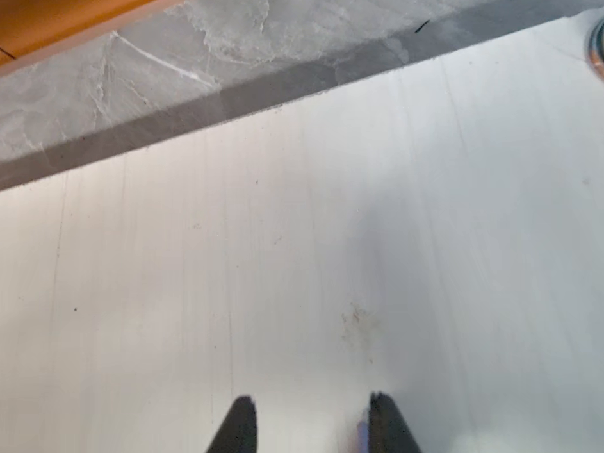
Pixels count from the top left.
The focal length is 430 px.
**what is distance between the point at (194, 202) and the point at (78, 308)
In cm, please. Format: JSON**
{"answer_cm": 6.7}

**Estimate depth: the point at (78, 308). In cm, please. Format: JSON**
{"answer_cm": 19.5}

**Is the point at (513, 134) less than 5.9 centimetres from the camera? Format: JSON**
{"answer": false}

